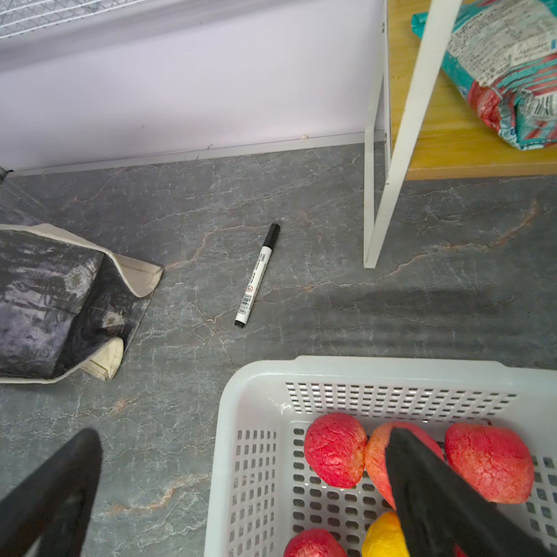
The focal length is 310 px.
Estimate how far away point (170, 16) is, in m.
0.375
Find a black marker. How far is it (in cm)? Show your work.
Pixel: (242, 316)
Opposite edges: (238, 326), (276, 223)
Apparent span = √((276 − 238)² + (326 − 223)²) = 110 px
Physical span ≈ 13.6 cm
Distance = focal length × physical span ÷ apparent span = 310 × 13.6 ÷ 110 = 38.3 cm
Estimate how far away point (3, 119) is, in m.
0.554
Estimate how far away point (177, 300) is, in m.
0.427
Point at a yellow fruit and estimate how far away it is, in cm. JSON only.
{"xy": [385, 538], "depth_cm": 23.4}
